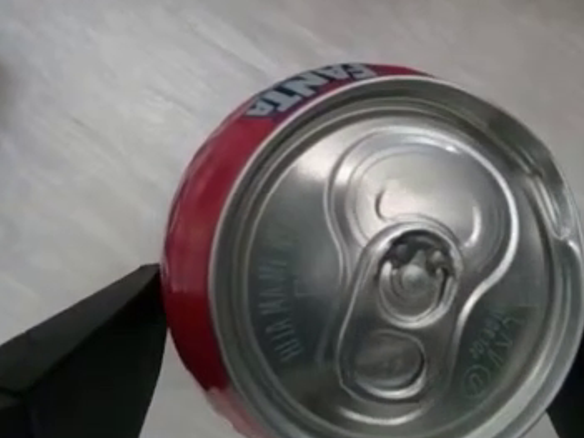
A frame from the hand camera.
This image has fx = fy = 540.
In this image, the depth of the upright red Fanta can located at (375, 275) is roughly 7.7 cm.
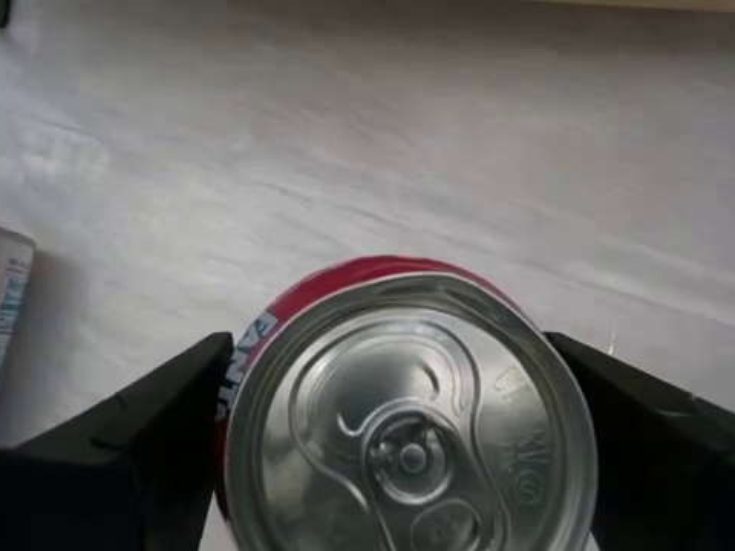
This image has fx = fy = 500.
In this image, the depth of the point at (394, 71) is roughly 20.9 cm.
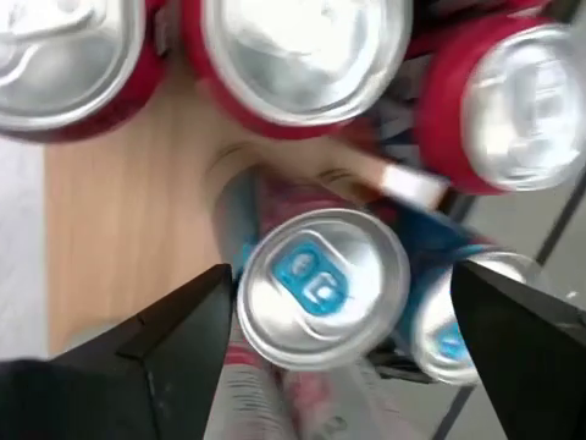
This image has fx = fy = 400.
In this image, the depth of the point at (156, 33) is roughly 10.1 cm.
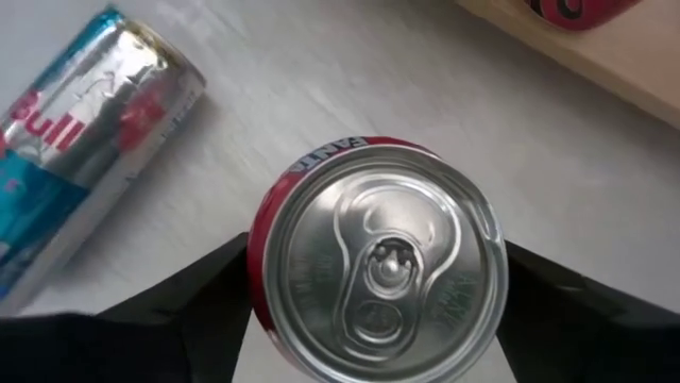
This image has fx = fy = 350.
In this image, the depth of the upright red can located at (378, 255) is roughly 7.9 cm.
